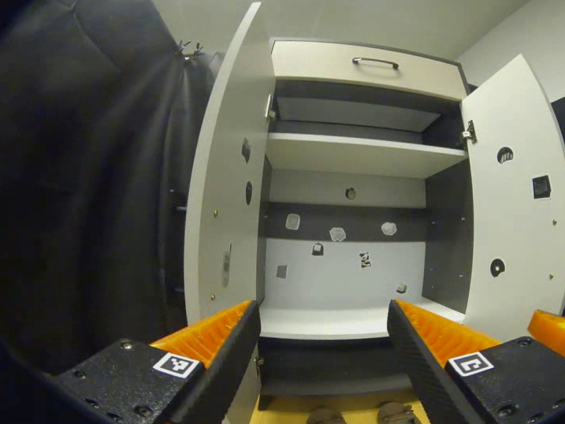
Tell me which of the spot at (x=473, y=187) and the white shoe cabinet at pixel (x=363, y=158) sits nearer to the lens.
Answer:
the spot at (x=473, y=187)
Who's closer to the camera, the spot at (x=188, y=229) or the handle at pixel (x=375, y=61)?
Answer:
the spot at (x=188, y=229)
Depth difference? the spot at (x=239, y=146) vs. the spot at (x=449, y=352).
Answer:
23.1 centimeters
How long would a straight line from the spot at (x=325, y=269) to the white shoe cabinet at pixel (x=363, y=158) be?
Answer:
37.0 centimeters
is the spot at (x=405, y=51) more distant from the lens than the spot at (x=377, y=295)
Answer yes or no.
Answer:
no
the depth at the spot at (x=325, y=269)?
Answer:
69.9 centimeters
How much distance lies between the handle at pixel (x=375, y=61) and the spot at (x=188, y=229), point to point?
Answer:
58.4 centimeters
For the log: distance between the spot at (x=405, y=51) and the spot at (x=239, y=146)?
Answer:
55.1 centimeters
